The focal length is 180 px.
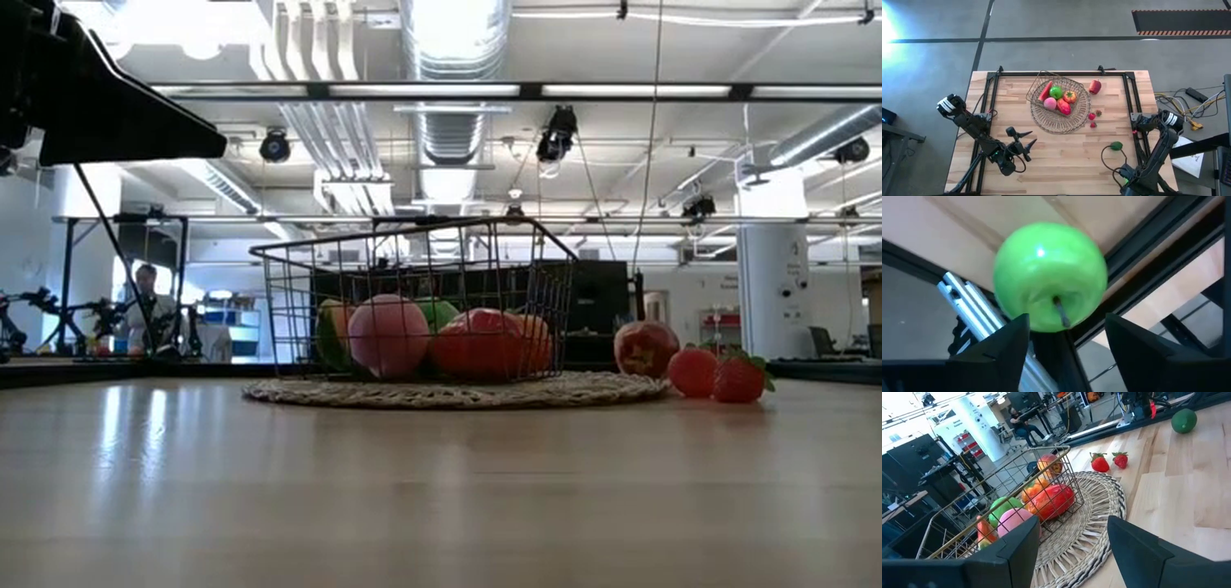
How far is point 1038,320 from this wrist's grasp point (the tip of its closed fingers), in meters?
0.036

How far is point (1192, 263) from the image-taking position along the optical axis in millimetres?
233

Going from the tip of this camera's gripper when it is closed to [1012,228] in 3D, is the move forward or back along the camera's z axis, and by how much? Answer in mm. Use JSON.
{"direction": "forward", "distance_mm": 39}

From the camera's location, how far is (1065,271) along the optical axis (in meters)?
0.118

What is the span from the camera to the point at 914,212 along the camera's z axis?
0.124 m

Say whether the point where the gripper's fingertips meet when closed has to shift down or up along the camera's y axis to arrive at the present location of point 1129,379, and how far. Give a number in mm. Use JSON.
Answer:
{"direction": "down", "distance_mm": 21}

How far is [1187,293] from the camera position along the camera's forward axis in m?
0.275

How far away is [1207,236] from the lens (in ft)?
0.597

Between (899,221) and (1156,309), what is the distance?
1.062ft

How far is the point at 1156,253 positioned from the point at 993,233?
0.561 feet

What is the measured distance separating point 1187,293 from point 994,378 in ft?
1.035

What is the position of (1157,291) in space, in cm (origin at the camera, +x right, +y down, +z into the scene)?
(14.5, -0.5, 25.2)

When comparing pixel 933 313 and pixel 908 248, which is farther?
pixel 933 313

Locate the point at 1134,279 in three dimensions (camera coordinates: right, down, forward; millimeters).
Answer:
(92, -18, 209)

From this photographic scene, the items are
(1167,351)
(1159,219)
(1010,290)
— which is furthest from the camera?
(1159,219)

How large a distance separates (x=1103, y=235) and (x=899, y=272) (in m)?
0.185

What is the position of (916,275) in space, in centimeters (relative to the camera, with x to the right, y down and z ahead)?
(-12.1, -1.6, 15.1)

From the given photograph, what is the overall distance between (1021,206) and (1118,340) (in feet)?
0.395

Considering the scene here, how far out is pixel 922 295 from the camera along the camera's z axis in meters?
0.166

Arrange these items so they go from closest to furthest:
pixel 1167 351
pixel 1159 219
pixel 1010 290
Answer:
1. pixel 1167 351
2. pixel 1010 290
3. pixel 1159 219

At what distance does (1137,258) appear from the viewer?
174 mm

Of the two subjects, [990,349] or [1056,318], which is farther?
[1056,318]

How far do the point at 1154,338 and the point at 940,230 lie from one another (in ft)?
0.523

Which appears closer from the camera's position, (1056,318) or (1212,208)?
(1056,318)

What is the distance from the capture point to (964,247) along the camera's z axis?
0.147 metres

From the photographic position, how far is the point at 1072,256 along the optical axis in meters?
0.117

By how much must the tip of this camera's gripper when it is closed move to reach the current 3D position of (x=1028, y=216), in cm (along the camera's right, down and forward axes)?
(-3.4, -8.3, 3.6)
